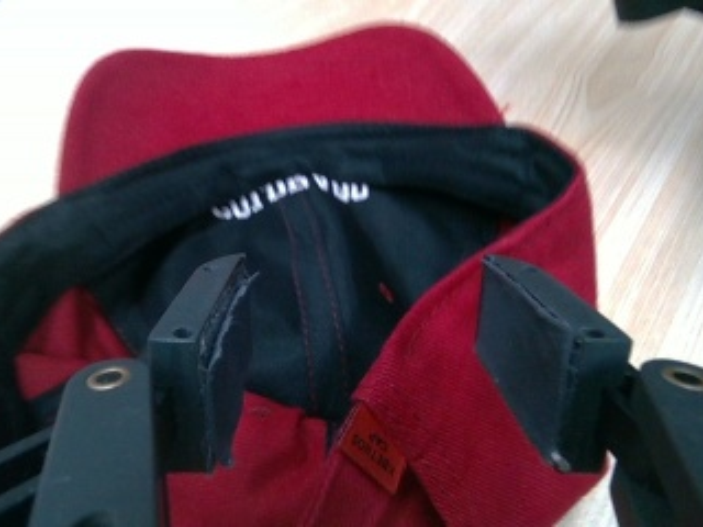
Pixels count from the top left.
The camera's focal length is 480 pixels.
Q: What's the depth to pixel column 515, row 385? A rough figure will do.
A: 4 in.
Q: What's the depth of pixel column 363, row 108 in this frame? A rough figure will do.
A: 9 in.
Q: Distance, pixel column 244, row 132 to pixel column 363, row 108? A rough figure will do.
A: 2 in.
